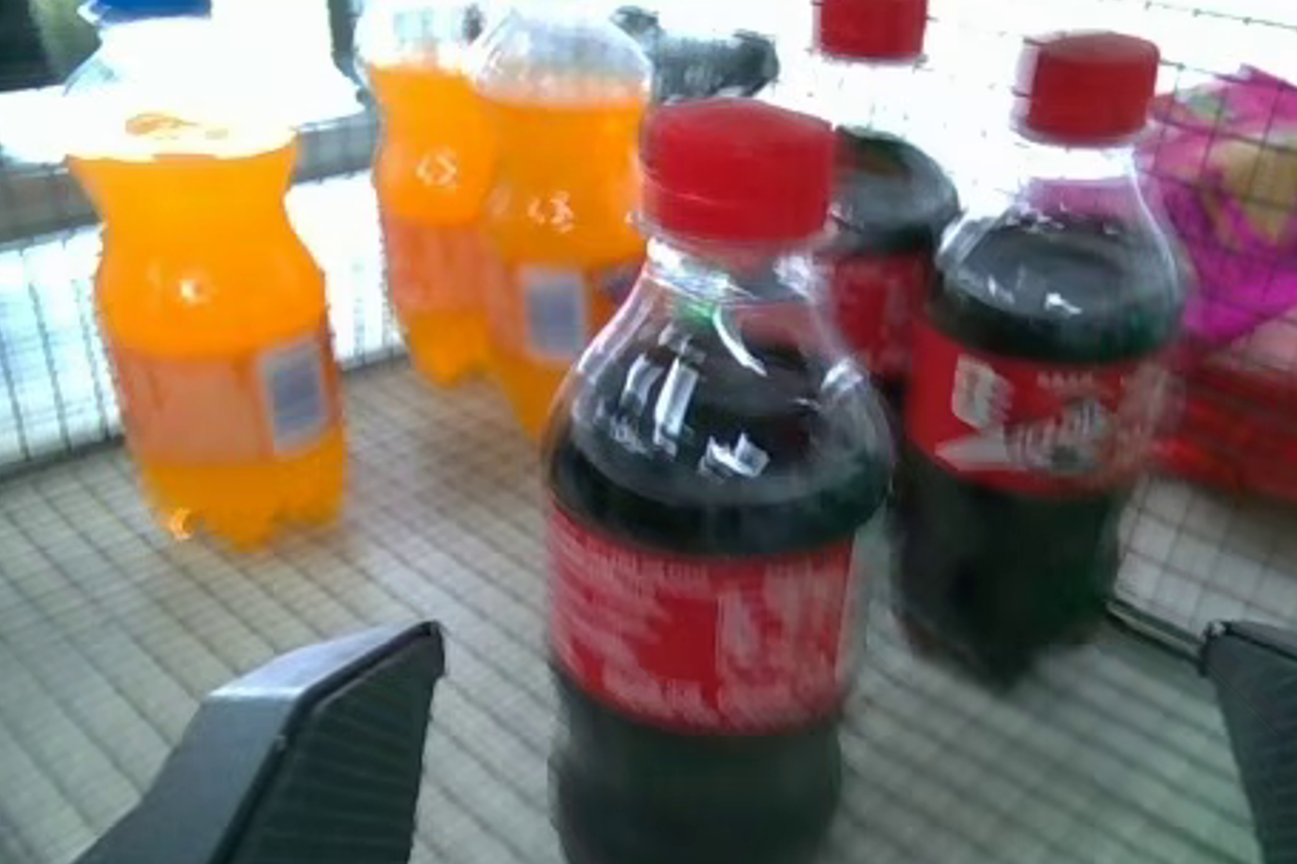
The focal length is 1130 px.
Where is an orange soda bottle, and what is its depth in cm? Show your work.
Pixel: (212, 320)
Edge pixels: (103, 250), (285, 216)
Size in the image = √((285 − 103)² + (250 − 216)²) = 185 px
Physical size ≈ 4.7 cm
Distance = focal length × physical size ÷ size in the image = 1130 × 4.7 ÷ 185 = 28.7 cm
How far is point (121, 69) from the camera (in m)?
0.275
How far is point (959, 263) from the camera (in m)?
0.257
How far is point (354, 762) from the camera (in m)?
0.081
